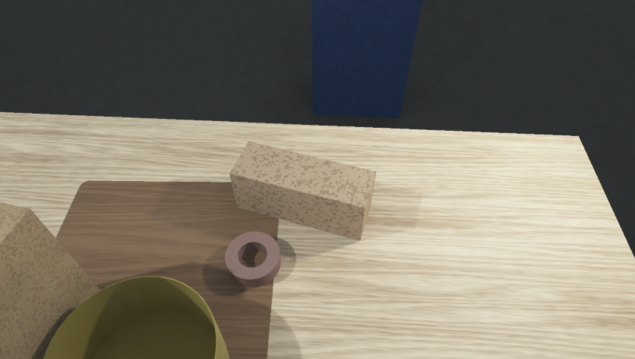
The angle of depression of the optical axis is 50 degrees.
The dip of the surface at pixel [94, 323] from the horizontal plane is 90 degrees.
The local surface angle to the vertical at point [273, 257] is 90 degrees.
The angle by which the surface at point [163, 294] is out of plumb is 0 degrees.
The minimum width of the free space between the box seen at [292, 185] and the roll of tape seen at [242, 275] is 3.4 cm.
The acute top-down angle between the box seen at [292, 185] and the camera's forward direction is 72 degrees.
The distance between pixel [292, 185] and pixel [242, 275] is 11.0 cm.
